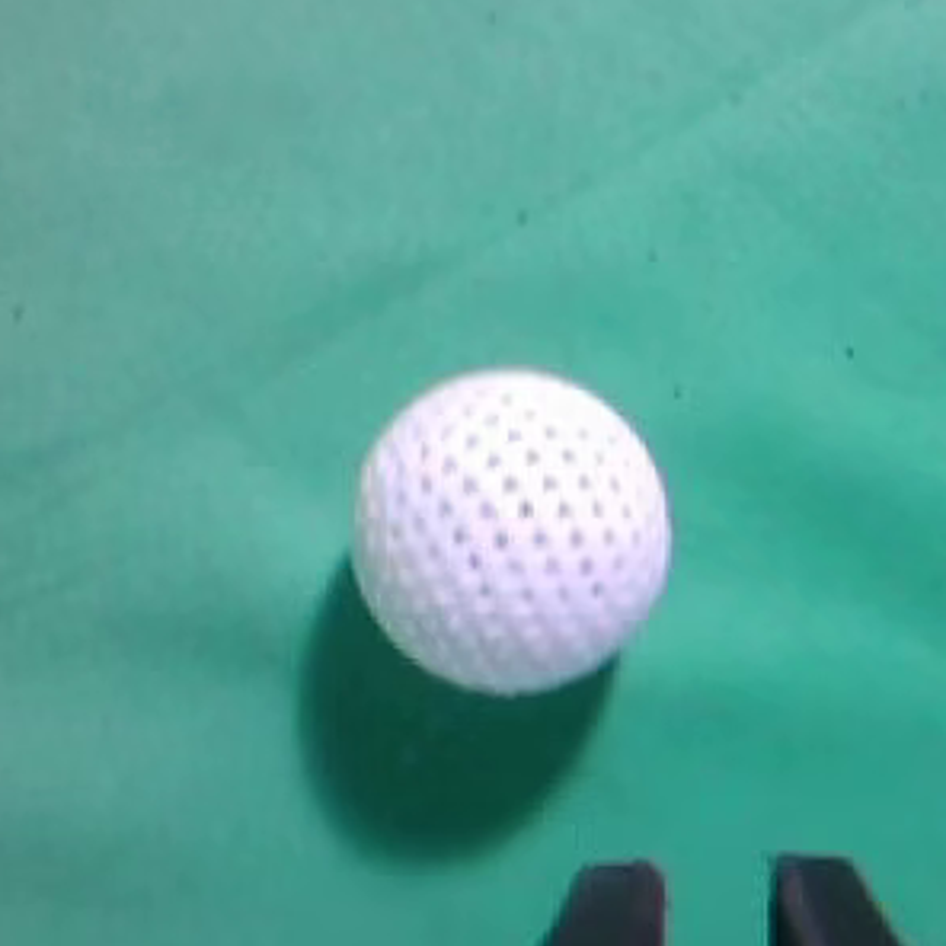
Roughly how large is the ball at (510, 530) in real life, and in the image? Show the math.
Real size ≈ 3.9 cm
Edge pixels: (396, 645), (622, 419)
Apparent size = √((622 - 396)² + (645 - 419)²) = 320 px
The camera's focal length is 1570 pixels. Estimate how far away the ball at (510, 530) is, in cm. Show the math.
Distance from the camera = focal length · real size / apparent size = 1570 · 3.9 / 320 = 19.1 cm
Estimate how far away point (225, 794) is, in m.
0.215
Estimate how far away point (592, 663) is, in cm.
19.2
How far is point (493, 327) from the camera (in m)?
0.222
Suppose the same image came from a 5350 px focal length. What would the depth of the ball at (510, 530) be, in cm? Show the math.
Distance from the camera = focal length · real size / apparent size = 5350 · 3.9 / 320 = 65.2 cm
